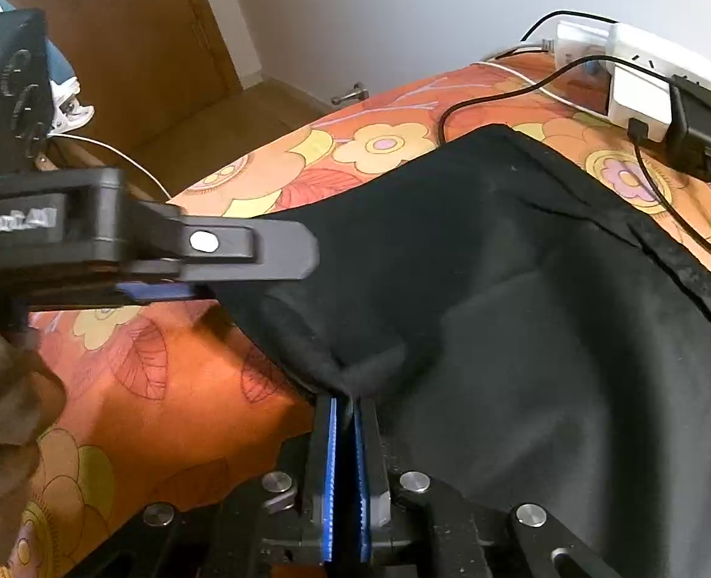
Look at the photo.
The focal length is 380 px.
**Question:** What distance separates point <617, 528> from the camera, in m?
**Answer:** around 0.073 meters

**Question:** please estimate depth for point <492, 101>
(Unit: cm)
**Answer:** around 24.3 centimeters

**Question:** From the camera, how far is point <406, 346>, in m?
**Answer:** around 0.124 meters

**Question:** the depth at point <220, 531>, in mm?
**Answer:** around 57 millimeters

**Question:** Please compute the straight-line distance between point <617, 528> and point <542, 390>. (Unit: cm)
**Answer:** around 5.2 centimeters

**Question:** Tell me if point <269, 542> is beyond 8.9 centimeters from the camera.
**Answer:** no

